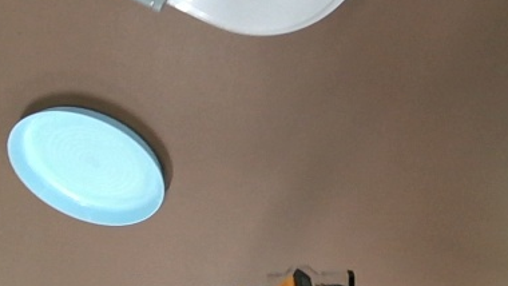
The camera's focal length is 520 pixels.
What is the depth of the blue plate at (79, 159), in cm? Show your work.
Actual span ≈ 18.4 cm
Edge pixels: (14, 128), (162, 202)
Apparent span = √((162 − 14)² + (202 − 128)²) = 165 px
Distance = focal length × actual span ÷ apparent span = 520 × 18.4 ÷ 165 = 58.0 cm
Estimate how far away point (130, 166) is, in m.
0.594
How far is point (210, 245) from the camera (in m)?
0.686
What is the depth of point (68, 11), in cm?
47.6
